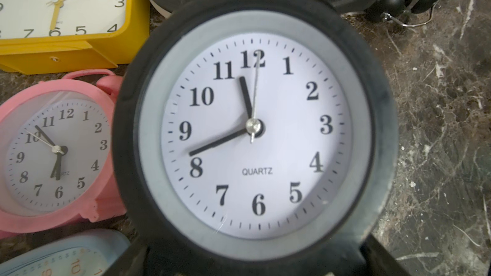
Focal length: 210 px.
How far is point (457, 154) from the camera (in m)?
0.220
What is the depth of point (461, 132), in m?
0.228
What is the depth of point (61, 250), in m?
0.134
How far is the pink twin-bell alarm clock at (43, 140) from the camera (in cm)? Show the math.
Real size ≈ 10.3 cm
Edges: (33, 86), (60, 225)
Size in pixels = √((60 - 33)² + (225 - 86)²) = 142 px
Depth = focal length × real size / size in pixels = 210 × 10.3 / 142 = 15.2 cm
